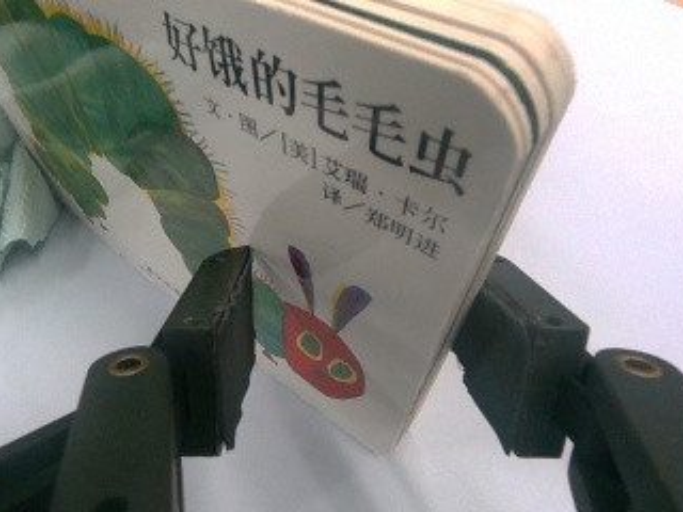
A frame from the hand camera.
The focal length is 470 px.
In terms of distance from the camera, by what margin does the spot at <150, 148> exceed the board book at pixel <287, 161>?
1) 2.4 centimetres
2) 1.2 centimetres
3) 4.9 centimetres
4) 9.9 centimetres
1
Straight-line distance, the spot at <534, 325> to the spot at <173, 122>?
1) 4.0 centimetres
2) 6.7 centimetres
2
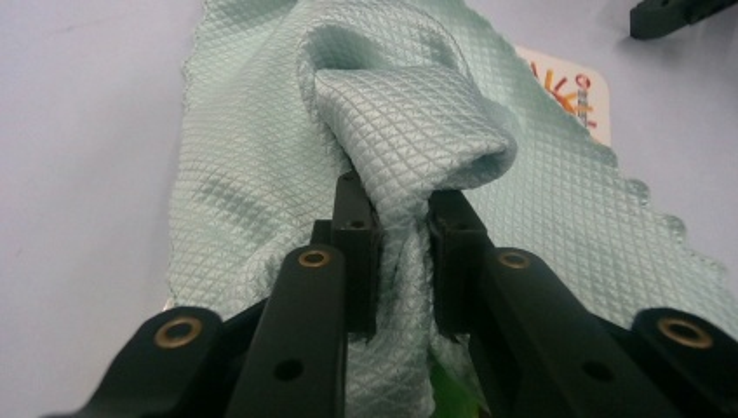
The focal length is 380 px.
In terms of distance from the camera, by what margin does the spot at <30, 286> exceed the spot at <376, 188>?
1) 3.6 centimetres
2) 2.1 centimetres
2
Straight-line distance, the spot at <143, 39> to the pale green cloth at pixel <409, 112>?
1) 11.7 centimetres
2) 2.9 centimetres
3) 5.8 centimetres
1
